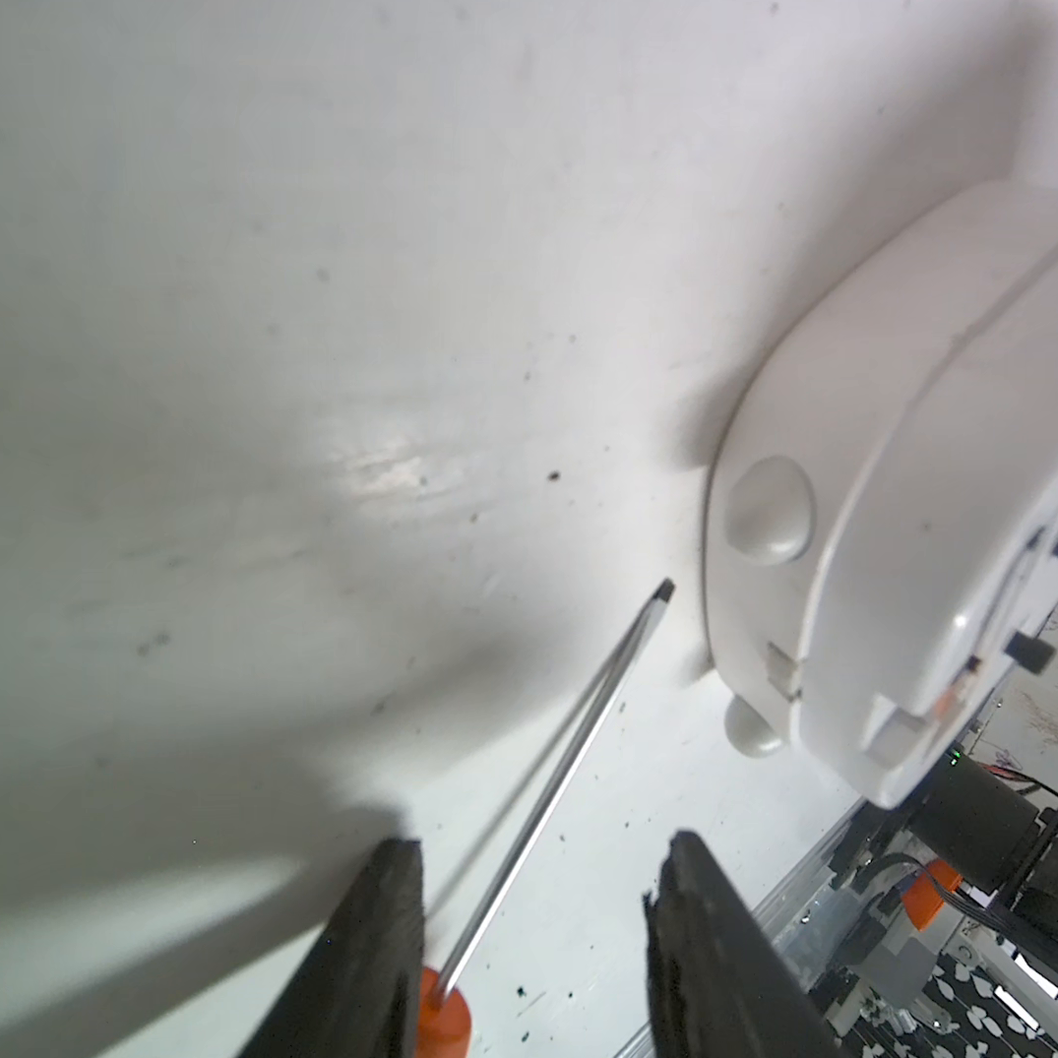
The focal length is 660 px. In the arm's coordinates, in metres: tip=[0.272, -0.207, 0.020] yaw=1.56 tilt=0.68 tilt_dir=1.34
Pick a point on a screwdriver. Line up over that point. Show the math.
Screwdriver: at (445, 1032)
Spot straight below the gripper: (487, 790)
Gap right in the image ~ -0.019 m
Gap up in the image ~ -0.030 m
Image right, in the arm's axes = (cos(yaw), sin(yaw)) = (cos(1.56), sin(1.56)) = (0.011, 1.000)
Image up, in the arm's axes = (-sin(yaw), cos(yaw)) = (-1.000, 0.011)
Move = gap right * image right + gap up * image up = -0.019 * (0.011, 1.000) + (-0.030) * (-1.000, 0.011) = (0.030, -0.019) m
Target = tip + move = (0.272, -0.207) + (0.030, -0.019) = (0.302, -0.226) m
Distance to move = sqrt(0.030**2 + (-0.019)**2) = 0.036 m
Lined up already (within 0.02 m)? 0.036 >= 0.02, so no
